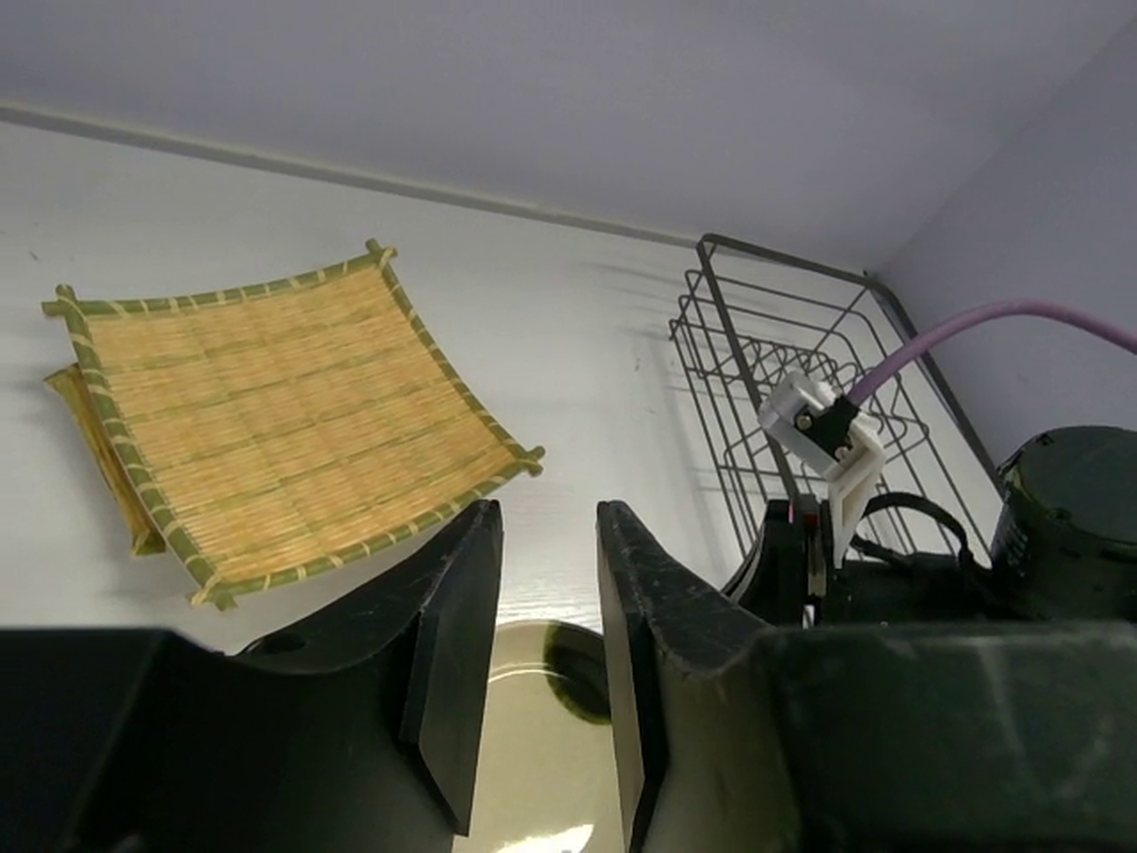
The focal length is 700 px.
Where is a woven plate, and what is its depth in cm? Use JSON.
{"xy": [294, 427], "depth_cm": 41.9}
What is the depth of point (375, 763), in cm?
6.0
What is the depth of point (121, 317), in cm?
39.9
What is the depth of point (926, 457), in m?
0.769
